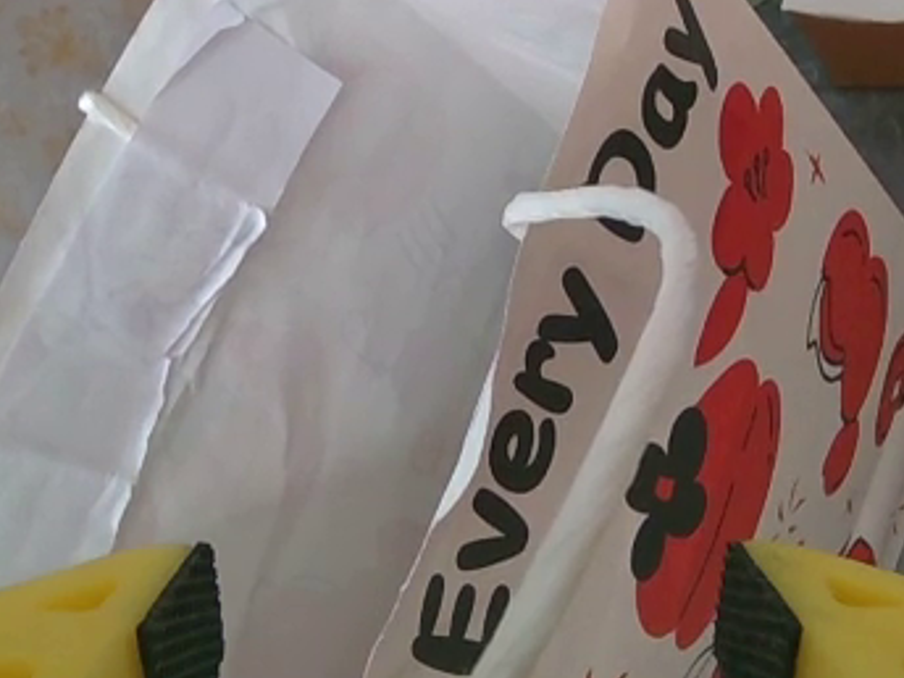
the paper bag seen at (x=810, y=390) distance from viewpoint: 9.0 inches
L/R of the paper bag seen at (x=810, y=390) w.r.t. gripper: right
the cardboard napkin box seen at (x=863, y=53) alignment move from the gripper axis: 6.0 inches right and 1.8 inches down
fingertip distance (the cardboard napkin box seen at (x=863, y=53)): 13.5 inches
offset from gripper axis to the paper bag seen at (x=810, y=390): 3.0 inches right and 2.6 inches down
